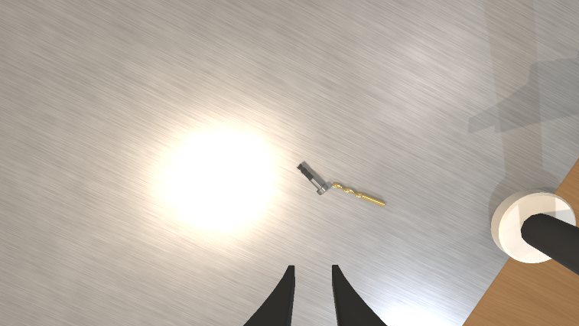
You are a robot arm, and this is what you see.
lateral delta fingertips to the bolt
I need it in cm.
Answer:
0.2 centimetres right
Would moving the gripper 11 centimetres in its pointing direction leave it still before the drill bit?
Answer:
yes
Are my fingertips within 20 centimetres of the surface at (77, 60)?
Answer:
no
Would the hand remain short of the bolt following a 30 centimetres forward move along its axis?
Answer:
no
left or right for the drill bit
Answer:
right
